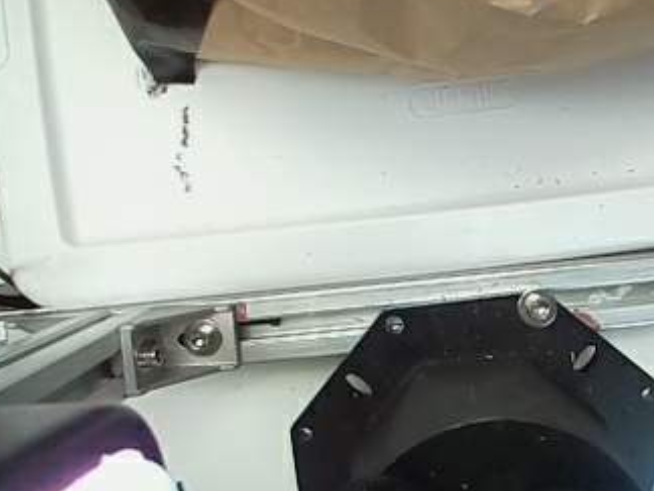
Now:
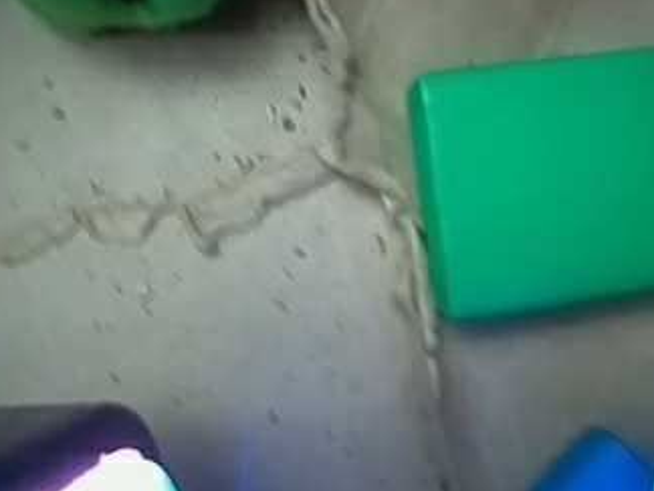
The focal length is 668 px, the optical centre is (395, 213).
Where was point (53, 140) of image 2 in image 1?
out of view
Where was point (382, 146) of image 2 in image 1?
out of view
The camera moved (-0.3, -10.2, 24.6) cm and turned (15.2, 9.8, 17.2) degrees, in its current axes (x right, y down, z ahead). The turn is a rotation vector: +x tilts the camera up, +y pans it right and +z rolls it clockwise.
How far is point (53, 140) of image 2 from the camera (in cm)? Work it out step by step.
Same point in image 1: out of view, so can't triangulate
Depth ≈ 10.5 cm
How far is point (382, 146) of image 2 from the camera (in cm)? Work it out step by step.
Same point in image 1: out of view, so can't triangulate
Depth ≈ 9.8 cm
